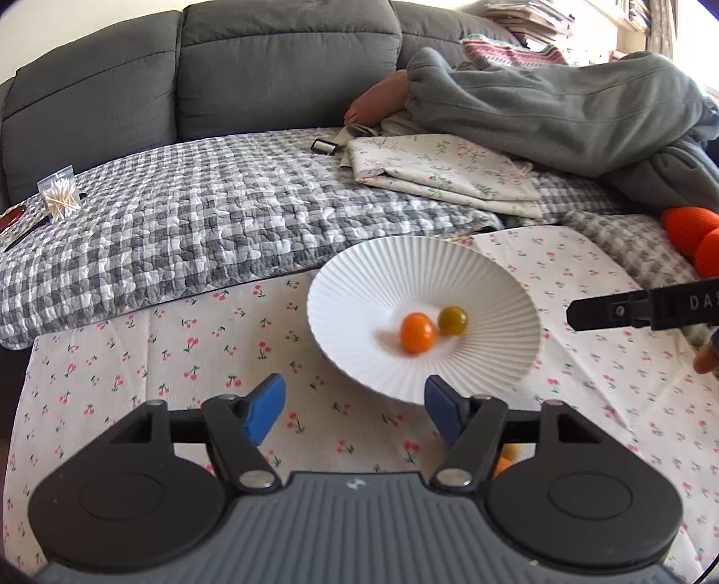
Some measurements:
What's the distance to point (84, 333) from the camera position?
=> 29.3 centimeters
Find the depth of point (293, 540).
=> 4.4 centimeters
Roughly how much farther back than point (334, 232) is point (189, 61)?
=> 21.5 centimeters
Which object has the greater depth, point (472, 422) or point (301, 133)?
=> Point (301, 133)
